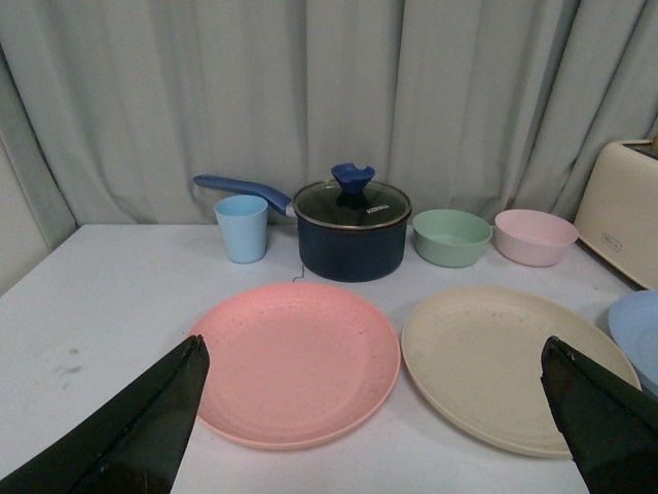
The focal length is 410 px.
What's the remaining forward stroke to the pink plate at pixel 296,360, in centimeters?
24.9 centimeters.
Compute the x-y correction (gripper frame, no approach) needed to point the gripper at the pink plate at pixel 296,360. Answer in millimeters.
Left 44 millimeters, then down 253 millimeters.
